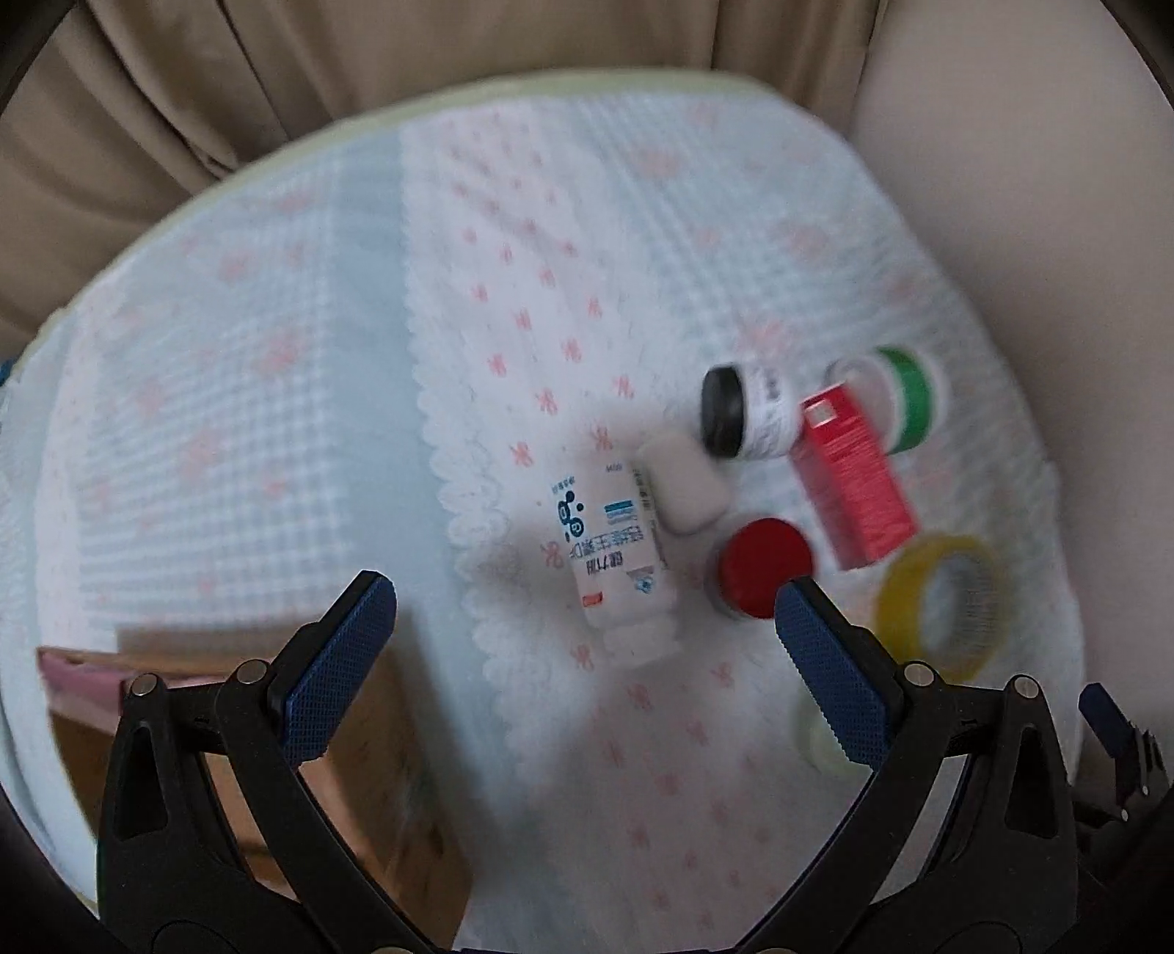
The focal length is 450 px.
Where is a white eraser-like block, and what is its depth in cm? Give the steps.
Location: (682, 483)
Endpoints: (655, 432), (707, 526)
Apparent size = √((707 − 655)² + (526 − 432)²) = 107 px
Actual size ≈ 5.8 cm
Distance from the camera = focal length × actual size / apparent size = 450 × 5.8 / 107 = 24.4 cm
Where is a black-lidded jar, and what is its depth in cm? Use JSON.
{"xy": [745, 422], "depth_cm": 21.2}
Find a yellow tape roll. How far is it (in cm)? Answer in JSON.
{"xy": [942, 599], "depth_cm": 21.5}
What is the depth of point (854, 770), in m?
0.18
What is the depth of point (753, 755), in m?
0.19
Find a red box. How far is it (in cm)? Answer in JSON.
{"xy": [855, 478], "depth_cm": 20.7}
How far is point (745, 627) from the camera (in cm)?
21.7
